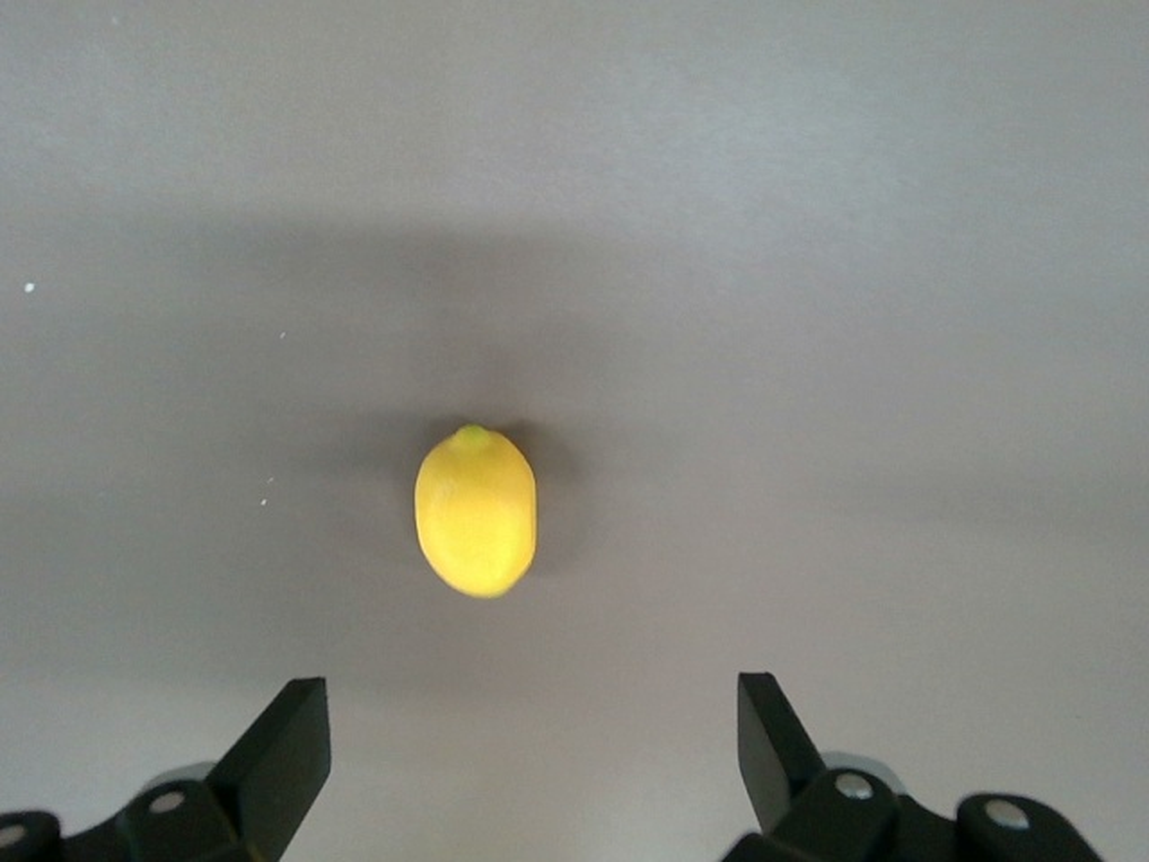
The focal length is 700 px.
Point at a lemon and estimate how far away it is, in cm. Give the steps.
Position in the image: (476, 480)
Edge pixels: (475, 424), (475, 597)
Span in pixels = 597 - 424 = 173 px
Real span ≈ 8.6 cm
Depth = focal length * real span / span in pixels = 700 * 8.6 / 173 = 34.8 cm
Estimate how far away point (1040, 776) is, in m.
0.436
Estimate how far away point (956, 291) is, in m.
0.342
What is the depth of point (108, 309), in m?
0.358
